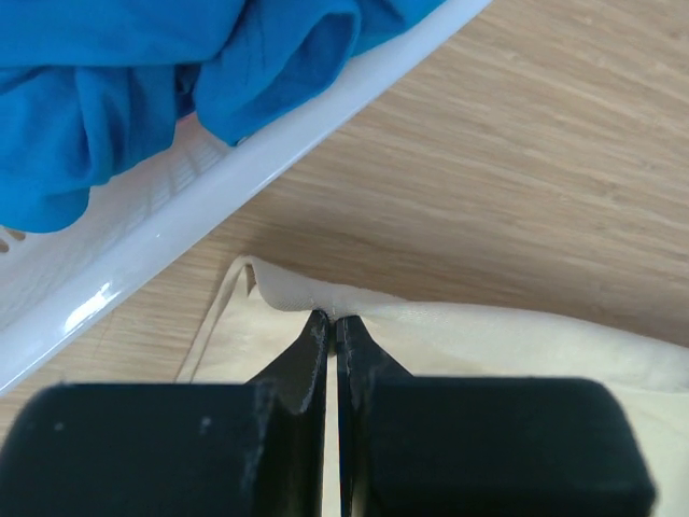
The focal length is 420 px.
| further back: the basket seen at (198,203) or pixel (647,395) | pixel (647,395) |
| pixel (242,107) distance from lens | 12.3 centimetres |
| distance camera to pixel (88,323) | 12.4 centimetres |
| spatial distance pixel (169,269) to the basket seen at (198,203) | 11.4 centimetres |
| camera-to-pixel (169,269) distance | 22.6 centimetres |
